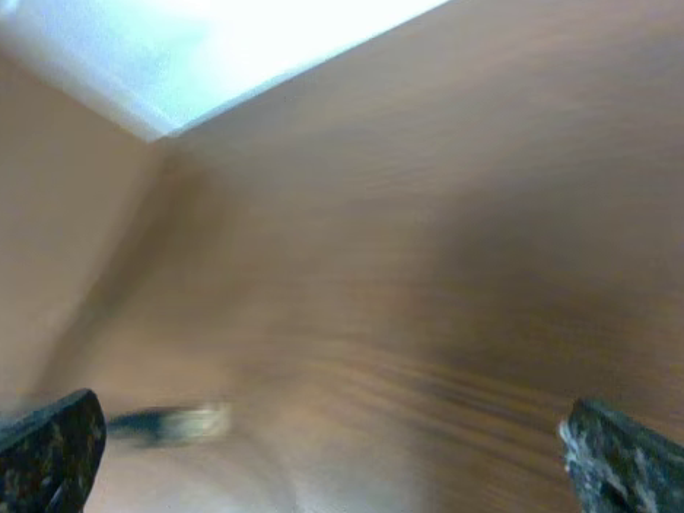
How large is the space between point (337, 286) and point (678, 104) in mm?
247

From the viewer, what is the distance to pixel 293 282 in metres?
0.43

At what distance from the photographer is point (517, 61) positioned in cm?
34.8

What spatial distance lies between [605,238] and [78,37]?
0.89 metres

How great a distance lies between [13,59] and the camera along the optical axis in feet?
2.82

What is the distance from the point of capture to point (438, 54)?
42.7 cm

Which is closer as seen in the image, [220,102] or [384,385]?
[384,385]

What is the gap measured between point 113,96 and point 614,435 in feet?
3.55

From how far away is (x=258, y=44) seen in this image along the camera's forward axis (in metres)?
0.66

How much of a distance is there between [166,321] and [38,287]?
0.46 m

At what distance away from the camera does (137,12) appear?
68.6cm

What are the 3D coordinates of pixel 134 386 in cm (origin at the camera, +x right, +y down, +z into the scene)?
(-24.7, 15.6, 56.3)

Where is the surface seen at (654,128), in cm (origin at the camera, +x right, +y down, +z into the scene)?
(16.6, -6.8, 25.0)

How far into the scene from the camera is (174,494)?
0.41 m

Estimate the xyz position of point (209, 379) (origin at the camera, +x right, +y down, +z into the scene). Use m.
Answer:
(-0.127, 0.118, 0.453)

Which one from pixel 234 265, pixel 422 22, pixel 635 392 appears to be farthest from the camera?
pixel 234 265

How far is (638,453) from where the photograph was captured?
0.07 meters

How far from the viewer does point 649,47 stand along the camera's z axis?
10.75 inches

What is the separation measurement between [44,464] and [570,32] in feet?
1.22

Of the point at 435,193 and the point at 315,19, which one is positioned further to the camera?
the point at 315,19

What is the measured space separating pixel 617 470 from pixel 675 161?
0.21m

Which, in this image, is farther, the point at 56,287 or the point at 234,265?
the point at 56,287

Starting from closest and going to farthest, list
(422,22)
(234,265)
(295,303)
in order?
(295,303)
(422,22)
(234,265)
